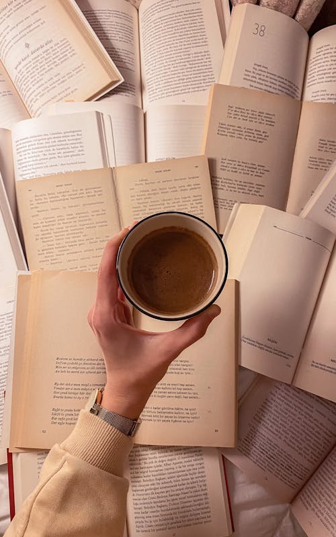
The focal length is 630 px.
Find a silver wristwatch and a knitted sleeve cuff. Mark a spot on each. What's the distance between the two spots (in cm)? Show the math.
Silver wristwatch: pixel (113, 416), depth ≈ 60.2 cm
Knitted sleeve cuff: pixel (98, 444), depth ≈ 59.5 cm
Gap across the image ≈ 2.8 cm
Depth gap = 60.2 − 59.5 = 0.7 cm
Straight-line distance = √(gap across the image² + depth gap²) = √(2.8² + 0.7²) = 2.9 cm
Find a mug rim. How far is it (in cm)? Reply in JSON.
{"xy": [187, 314], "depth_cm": 55.7}
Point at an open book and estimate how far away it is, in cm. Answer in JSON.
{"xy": [82, 369], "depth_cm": 73.4}
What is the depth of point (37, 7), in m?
0.82
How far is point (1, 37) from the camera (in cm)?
82.6
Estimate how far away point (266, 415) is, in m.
0.76
